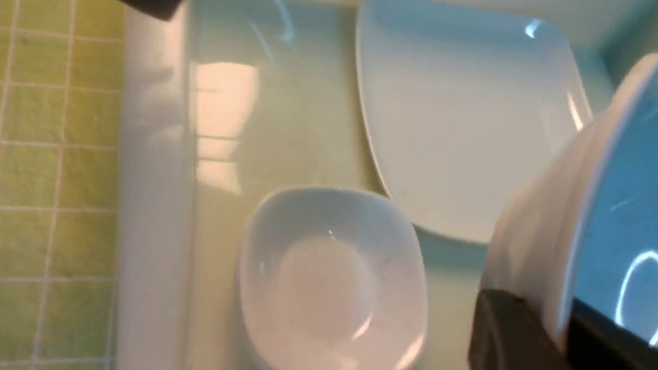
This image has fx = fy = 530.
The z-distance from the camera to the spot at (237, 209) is 14.9in.
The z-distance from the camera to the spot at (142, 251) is 13.5in.
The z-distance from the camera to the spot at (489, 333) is 3.7in.
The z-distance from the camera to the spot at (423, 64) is 19.5in.
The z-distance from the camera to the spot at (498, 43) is 21.0in.
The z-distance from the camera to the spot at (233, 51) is 17.5in.
